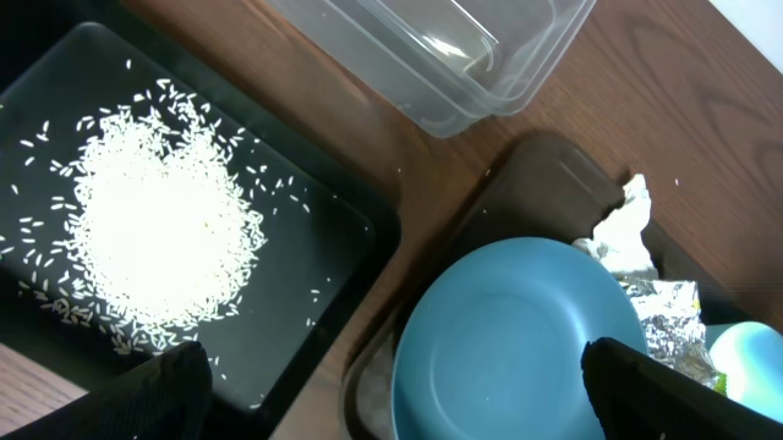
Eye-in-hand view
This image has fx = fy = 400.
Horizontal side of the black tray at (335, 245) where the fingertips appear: right
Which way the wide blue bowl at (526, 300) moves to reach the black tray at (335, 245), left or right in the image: left.
